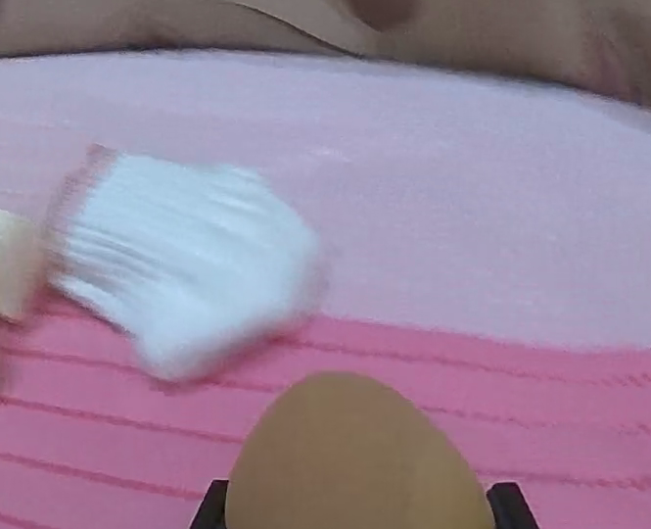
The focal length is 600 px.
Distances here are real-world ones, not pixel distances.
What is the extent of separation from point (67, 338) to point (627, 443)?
0.635 ft

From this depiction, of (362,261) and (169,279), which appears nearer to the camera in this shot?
(169,279)

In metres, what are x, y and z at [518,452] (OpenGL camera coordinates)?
(0.058, -0.056, -0.170)

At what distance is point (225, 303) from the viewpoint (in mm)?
182

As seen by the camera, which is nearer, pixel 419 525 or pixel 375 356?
pixel 419 525

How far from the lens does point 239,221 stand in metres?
0.200

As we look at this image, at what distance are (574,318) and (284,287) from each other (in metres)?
0.108

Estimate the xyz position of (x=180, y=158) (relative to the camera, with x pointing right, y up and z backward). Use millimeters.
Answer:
(-69, 51, -280)

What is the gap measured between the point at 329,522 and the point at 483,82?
30.3 cm

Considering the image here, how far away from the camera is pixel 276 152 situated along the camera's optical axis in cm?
28.3

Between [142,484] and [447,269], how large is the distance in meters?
0.136

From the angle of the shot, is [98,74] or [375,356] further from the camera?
[98,74]

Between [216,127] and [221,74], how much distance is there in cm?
6.1

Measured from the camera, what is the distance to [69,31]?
366mm

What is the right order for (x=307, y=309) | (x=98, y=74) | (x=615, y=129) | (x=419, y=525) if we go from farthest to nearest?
(x=98, y=74), (x=615, y=129), (x=307, y=309), (x=419, y=525)

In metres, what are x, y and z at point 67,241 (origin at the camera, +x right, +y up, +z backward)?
(-0.087, 0.010, -0.192)

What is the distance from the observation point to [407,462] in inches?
3.90

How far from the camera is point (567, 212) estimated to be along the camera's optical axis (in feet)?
0.853

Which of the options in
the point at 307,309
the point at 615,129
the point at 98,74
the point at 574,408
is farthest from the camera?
the point at 98,74

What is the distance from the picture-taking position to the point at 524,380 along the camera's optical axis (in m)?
0.190

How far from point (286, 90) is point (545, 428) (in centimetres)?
23.2

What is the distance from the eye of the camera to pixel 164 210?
7.77 inches

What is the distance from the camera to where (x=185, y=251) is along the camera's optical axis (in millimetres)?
189
